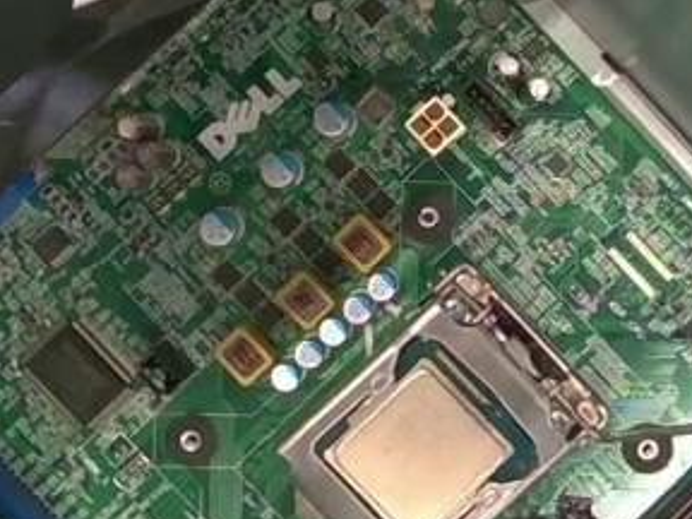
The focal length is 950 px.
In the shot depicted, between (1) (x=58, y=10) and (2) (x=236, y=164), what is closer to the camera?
(1) (x=58, y=10)

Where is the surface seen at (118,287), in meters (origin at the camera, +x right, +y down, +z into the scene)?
(-0.052, 0.006, 0.232)

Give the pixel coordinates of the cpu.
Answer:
(419,455)

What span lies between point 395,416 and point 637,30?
10.2 centimetres

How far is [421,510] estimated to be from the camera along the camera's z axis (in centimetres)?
22.4

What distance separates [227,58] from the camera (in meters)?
0.23

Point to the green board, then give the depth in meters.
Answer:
(532,203), 0.221 meters

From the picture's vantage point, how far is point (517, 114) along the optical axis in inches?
8.61

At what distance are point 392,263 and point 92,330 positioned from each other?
7.1 centimetres

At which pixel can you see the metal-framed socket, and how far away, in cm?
(532,361), 22.1 cm

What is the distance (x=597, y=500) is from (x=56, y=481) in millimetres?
126

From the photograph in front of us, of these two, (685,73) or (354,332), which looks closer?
(685,73)

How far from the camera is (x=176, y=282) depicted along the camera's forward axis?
231 millimetres

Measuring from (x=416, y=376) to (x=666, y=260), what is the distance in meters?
0.07

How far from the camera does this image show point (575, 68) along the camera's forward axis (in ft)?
0.71

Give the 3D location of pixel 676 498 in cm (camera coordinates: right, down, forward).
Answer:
(7.8, 5.7, 22.1)

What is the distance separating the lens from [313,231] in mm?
226

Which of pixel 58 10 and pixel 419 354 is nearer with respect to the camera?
pixel 58 10

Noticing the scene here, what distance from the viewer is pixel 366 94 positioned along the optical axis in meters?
0.22

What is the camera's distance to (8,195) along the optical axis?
23.0cm
